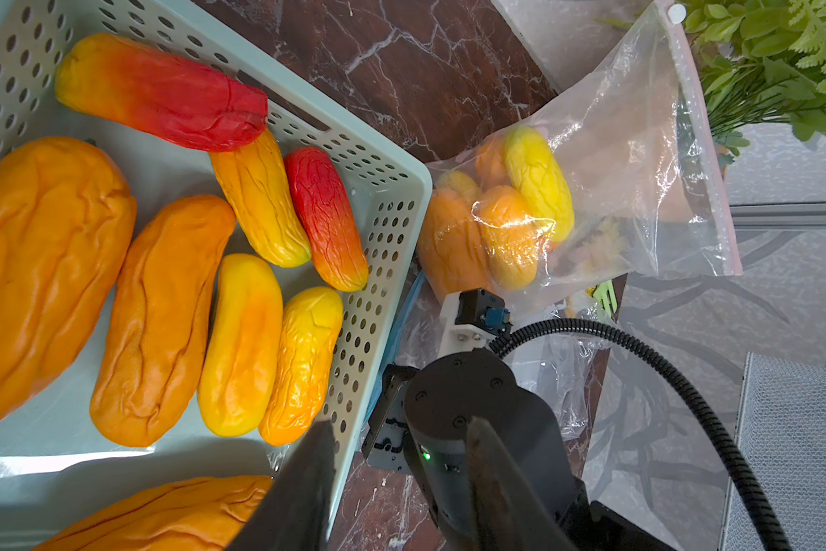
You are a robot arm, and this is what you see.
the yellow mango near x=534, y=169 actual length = 113mm
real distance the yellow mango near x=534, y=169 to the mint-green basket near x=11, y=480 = 433mm
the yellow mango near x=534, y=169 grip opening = 46mm
